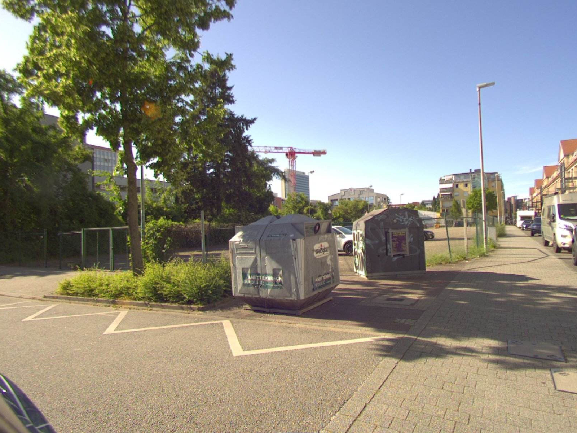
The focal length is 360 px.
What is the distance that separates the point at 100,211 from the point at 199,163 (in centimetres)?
2142

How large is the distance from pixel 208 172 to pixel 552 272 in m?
35.0

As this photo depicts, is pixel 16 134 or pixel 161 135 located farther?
pixel 16 134

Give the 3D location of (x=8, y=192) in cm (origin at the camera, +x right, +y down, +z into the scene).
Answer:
(-1711, -144, 2254)

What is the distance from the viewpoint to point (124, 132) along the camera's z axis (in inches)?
305

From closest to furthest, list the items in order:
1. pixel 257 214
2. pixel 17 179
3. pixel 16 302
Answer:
pixel 16 302, pixel 17 179, pixel 257 214

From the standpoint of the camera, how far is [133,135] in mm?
7647

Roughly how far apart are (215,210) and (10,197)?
63.9 feet

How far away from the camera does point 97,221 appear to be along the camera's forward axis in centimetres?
2719

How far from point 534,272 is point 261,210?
38.4 metres

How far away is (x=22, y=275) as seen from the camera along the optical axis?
50.3 feet

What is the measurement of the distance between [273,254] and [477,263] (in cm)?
866

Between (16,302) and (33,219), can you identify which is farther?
(33,219)

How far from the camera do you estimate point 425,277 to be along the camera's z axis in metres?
9.17

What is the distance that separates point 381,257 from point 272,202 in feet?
126

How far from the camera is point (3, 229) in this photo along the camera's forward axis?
23.1m

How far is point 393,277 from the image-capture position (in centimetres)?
919

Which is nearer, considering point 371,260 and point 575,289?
point 575,289

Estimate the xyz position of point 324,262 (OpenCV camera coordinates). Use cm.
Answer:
(62, 77, 619)

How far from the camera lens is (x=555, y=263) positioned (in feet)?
36.9

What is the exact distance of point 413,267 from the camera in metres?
9.24

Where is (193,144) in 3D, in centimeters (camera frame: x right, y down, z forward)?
(-274, -201, 1045)

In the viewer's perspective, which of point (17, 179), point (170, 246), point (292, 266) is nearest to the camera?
point (292, 266)
